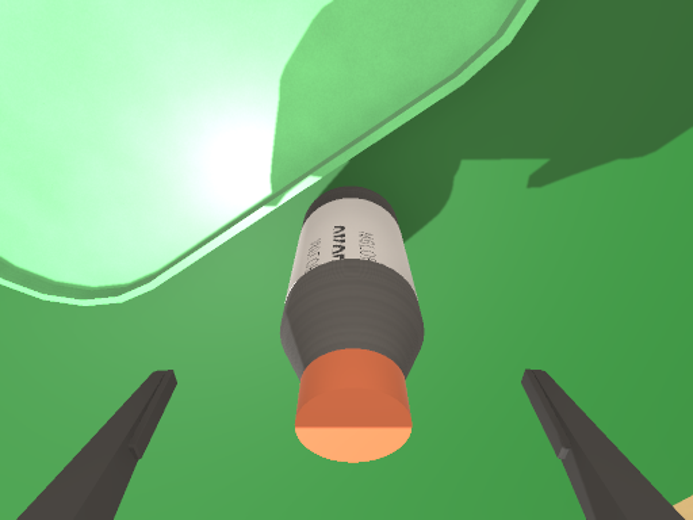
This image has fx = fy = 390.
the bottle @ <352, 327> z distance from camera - 0.11m
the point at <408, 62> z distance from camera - 0.15m
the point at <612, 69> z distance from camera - 0.16m
